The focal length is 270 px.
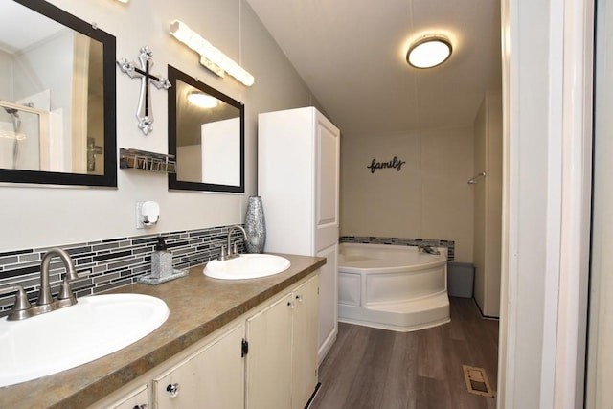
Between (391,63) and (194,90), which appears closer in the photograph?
(194,90)

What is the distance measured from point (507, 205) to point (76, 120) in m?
1.59

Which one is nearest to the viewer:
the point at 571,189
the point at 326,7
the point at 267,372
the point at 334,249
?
the point at 571,189

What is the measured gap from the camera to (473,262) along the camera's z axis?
379cm

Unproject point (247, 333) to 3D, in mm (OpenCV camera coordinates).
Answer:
(-217, 476, 1002)

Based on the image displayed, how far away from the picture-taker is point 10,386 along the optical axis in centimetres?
49

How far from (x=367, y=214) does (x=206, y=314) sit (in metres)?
3.83

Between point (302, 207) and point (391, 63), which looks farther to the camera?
point (391, 63)

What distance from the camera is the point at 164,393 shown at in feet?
2.22

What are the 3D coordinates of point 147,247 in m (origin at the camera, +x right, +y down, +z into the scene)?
(-0.70, 0.19, 1.20)

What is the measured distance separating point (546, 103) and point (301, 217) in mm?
1352

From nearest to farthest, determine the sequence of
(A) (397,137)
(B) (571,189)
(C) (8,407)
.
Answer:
(C) (8,407) → (B) (571,189) → (A) (397,137)

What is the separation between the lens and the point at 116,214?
109 cm

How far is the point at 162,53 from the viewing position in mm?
1291

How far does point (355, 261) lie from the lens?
3973mm

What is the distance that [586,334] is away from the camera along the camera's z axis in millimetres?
737

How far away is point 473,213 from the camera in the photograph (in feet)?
12.6

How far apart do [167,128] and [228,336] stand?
1.00 metres

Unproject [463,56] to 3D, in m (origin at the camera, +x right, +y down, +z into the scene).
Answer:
(1.34, -1.26, 2.33)

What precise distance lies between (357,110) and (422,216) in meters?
1.87

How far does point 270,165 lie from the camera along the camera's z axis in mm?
1956

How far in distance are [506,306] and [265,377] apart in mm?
978

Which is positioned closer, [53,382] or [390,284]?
[53,382]
